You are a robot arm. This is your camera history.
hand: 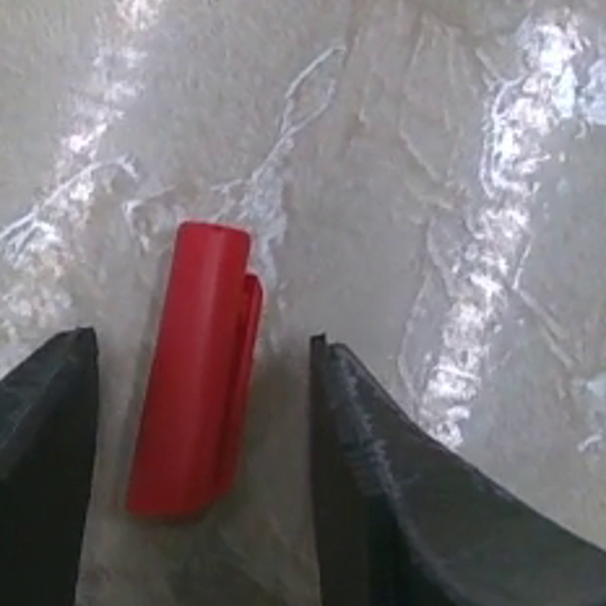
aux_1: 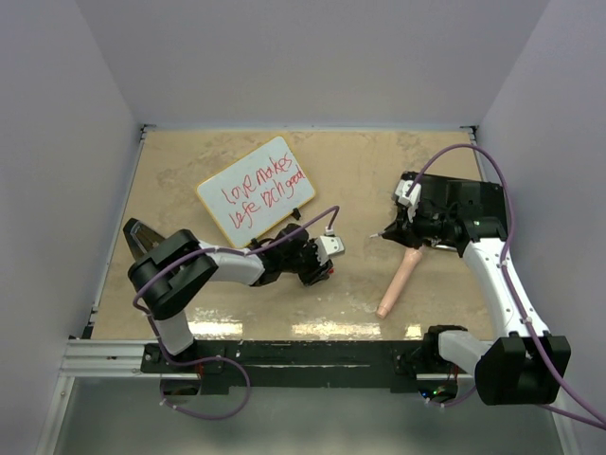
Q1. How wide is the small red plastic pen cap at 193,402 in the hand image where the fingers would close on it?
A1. 15 millimeters

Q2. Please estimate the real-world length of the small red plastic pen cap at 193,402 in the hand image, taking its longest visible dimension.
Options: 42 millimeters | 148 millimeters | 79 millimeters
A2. 42 millimeters

